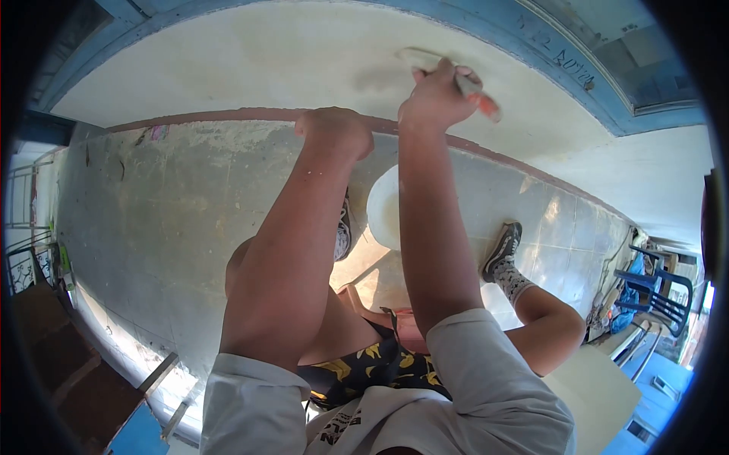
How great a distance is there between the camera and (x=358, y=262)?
2.343ft

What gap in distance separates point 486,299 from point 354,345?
704mm

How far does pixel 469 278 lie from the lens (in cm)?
24.2

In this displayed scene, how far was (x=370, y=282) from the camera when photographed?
28.54 inches

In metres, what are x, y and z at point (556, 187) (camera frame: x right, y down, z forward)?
(0.869, -0.186, 0.778)

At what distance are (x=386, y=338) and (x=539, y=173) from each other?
31.85 inches

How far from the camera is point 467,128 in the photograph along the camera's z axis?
51.7cm

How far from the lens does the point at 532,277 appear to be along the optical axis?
0.808 metres

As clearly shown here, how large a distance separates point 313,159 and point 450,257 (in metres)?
0.168

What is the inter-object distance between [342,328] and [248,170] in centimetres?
56.6

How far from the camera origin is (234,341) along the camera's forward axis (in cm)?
15.4

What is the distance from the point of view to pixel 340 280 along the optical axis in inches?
28.01

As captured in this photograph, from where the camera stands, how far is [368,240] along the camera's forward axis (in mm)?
715

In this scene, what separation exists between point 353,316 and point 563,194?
42.60 inches

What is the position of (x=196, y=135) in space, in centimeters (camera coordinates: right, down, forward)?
(-57.7, -32.0, 60.2)

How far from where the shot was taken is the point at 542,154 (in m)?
0.526

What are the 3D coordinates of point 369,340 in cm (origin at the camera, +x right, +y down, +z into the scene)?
(0.8, 18.5, 35.5)

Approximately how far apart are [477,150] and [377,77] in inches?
18.29
